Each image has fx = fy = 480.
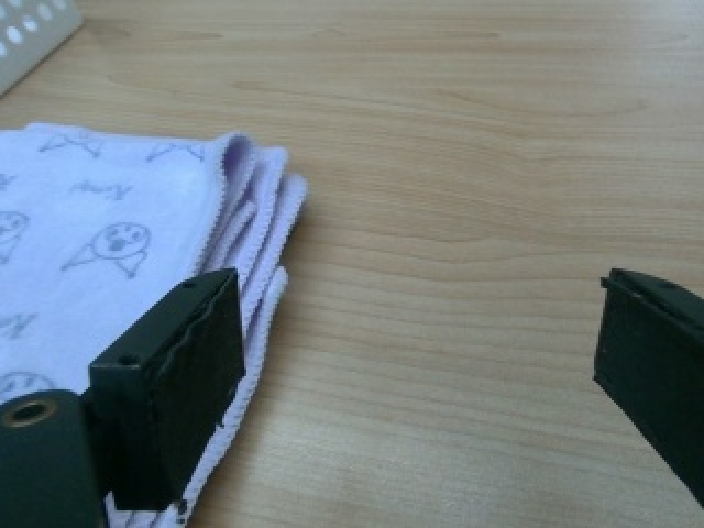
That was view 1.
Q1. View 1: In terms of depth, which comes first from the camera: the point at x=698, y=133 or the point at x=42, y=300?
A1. the point at x=42, y=300

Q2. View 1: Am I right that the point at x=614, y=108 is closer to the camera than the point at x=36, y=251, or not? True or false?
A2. false

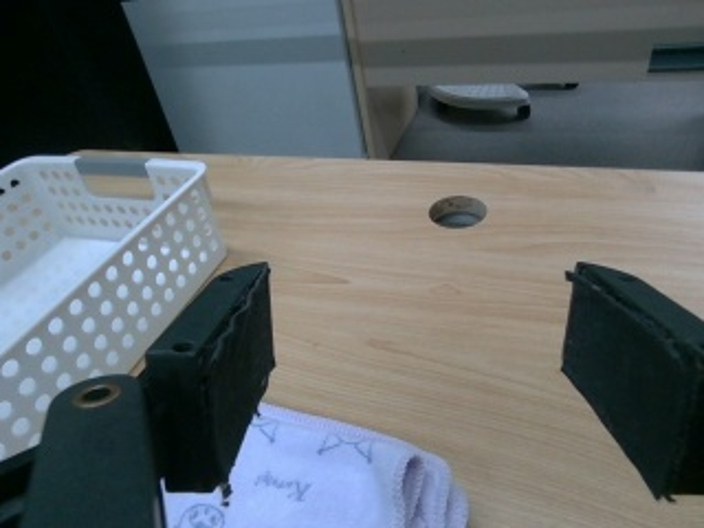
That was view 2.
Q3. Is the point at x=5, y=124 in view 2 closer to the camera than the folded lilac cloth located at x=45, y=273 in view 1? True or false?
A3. false

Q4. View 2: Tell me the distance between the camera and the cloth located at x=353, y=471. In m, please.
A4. 0.222 metres

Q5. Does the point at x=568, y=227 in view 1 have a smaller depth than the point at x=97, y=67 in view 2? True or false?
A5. true

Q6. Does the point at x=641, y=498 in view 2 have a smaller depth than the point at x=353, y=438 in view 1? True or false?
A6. false

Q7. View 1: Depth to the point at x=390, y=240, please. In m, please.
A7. 0.187 metres

